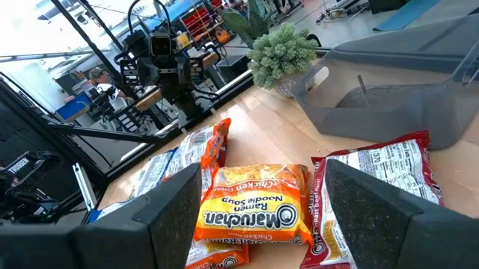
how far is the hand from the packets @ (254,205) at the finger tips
~16.1 cm

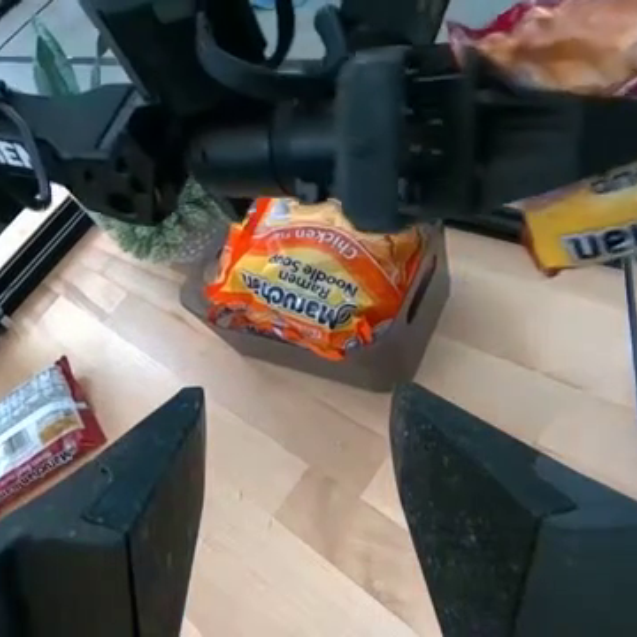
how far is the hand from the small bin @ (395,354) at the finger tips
~31.7 cm

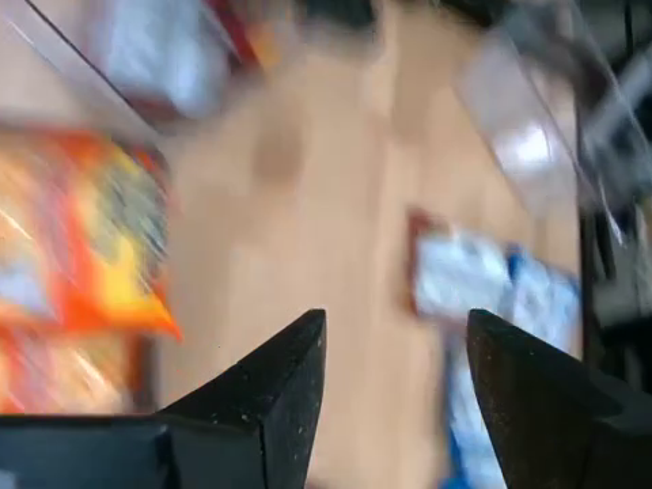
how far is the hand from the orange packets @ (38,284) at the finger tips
~20.0 cm

